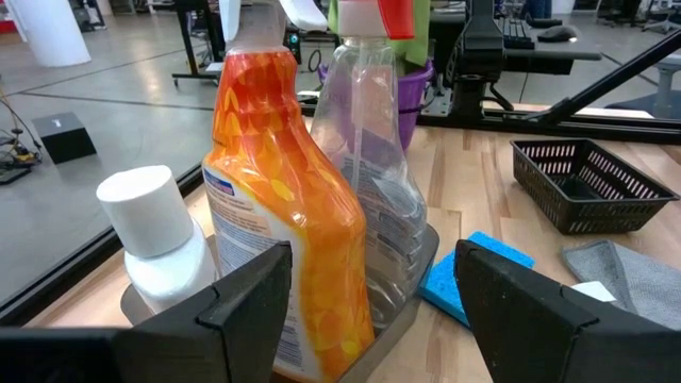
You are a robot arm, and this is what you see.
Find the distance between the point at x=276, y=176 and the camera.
18.6 centimetres
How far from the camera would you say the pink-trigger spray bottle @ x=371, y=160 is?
22.1 centimetres
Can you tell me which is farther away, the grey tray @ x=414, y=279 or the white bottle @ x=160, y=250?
the grey tray
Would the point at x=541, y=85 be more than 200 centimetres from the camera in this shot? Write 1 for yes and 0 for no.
0
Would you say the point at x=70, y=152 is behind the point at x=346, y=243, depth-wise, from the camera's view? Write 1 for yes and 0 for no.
1
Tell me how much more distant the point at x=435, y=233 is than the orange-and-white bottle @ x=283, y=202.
7.6 centimetres
